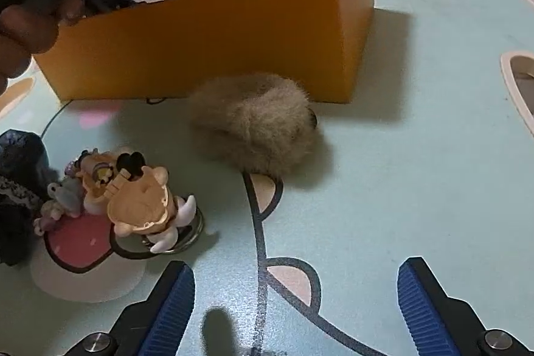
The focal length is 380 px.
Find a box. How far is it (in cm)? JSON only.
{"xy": [235, 41], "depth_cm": 18.2}
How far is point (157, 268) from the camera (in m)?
0.151
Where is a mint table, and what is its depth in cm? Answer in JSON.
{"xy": [478, 212], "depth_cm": 14.2}
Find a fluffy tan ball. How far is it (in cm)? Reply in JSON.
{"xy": [256, 120], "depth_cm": 15.8}
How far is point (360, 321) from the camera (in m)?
0.121
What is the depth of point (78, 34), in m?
0.203
